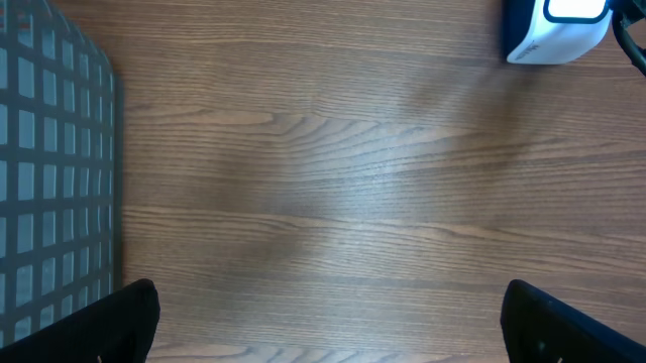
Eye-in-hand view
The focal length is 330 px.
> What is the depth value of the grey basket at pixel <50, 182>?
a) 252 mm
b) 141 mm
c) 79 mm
a
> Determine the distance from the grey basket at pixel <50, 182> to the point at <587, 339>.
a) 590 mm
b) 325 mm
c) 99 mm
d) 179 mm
b
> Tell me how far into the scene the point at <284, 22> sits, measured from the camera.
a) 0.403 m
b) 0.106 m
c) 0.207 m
a
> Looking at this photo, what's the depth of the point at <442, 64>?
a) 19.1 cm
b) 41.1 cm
b
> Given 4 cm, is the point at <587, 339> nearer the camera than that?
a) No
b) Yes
a
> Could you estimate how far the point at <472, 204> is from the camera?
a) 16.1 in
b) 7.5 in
a
